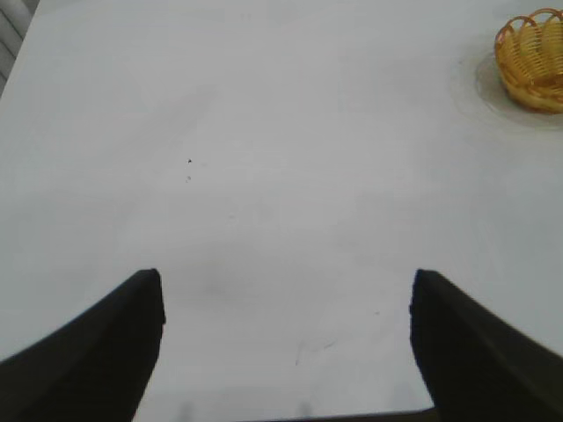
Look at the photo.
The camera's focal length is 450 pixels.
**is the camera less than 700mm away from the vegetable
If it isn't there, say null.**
null

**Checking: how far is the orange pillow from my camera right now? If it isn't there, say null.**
null

